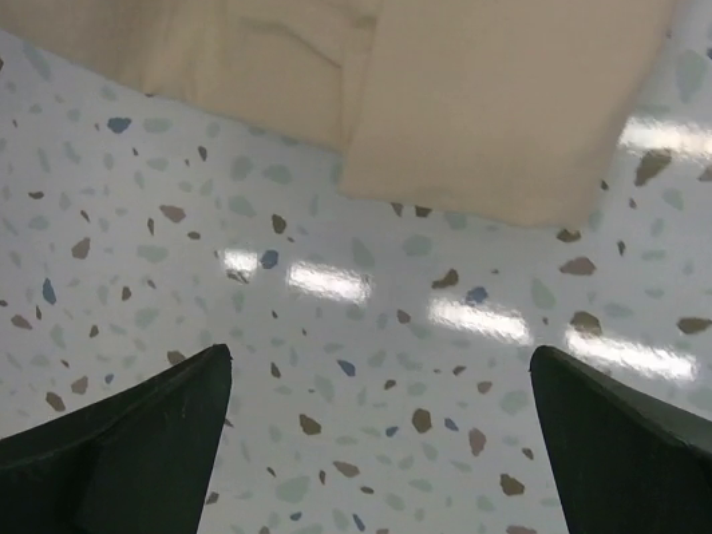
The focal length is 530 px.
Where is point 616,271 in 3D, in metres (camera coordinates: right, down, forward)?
(0.158, 0.002, 0.311)

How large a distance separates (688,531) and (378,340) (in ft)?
0.980

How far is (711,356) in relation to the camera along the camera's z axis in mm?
305

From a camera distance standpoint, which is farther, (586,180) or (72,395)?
(72,395)

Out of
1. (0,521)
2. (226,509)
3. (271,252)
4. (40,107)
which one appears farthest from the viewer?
(226,509)

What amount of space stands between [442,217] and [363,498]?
222 millimetres

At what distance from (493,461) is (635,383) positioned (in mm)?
109

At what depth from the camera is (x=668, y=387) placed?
315 mm

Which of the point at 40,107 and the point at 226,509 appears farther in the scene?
the point at 226,509

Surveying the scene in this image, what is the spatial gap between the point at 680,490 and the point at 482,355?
0.917 feet

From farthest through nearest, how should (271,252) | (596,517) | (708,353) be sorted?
(271,252)
(708,353)
(596,517)

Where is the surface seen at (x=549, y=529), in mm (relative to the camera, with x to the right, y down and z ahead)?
(137, 186, 356)

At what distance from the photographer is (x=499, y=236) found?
0.327 m

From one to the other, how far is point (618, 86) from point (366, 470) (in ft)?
0.994

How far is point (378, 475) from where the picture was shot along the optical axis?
15.24 inches

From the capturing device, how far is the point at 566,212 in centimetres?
28.0

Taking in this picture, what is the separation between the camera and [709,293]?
0.298 meters

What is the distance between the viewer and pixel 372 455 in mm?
385

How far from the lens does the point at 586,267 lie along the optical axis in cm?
31.6

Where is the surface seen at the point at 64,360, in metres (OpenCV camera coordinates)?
(-0.244, 0.079, 0.449)

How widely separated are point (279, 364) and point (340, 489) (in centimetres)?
10.9

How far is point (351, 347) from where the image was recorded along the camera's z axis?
372mm

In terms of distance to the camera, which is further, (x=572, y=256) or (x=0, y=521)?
(x=572, y=256)
